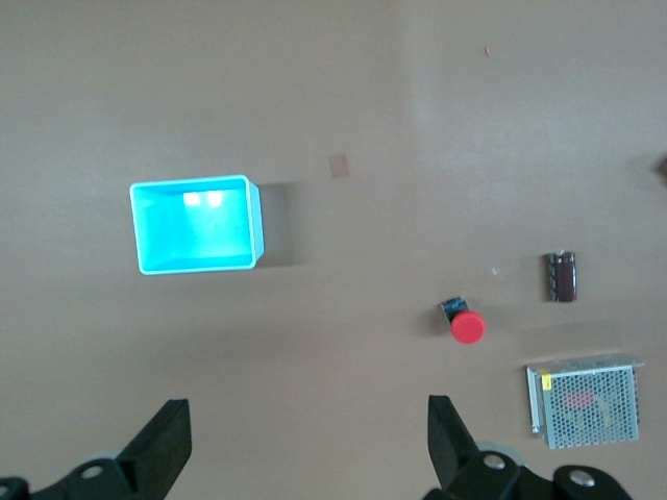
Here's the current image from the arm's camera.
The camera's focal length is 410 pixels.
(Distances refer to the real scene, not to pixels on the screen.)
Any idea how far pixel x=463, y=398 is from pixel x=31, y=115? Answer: 70 centimetres
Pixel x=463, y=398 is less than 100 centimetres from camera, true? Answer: yes
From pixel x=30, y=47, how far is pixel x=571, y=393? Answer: 83 centimetres
